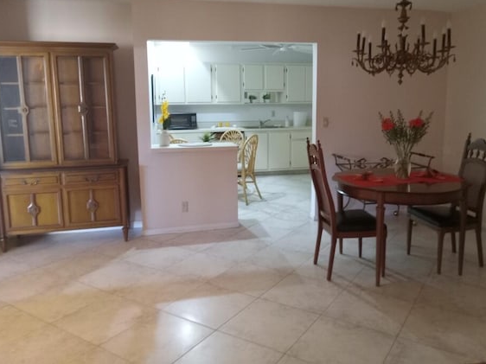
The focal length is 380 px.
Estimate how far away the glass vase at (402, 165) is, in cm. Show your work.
Edges: (403, 150), (403, 177)
Real size ≈ 22.1 cm
Apparent size = 177 − 150 = 27 px
Depth = focal length × real size / apparent size = 380 × 22.1 / 27 = 311.0 cm
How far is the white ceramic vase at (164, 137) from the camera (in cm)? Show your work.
Edges: (164, 129), (164, 146)
Real size ≈ 18.2 cm
Apparent size = 146 − 129 = 17 px
Depth = focal length × real size / apparent size = 380 × 18.2 / 17 = 406.8 cm
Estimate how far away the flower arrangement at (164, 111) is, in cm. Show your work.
Edges: (165, 94), (161, 128)
Real size ≈ 36.7 cm
Apparent size = √((165 − 161)² + (128 − 94)²) = 34 px
Depth = focal length × real size / apparent size = 380 × 36.7 / 34 = 410.2 cm
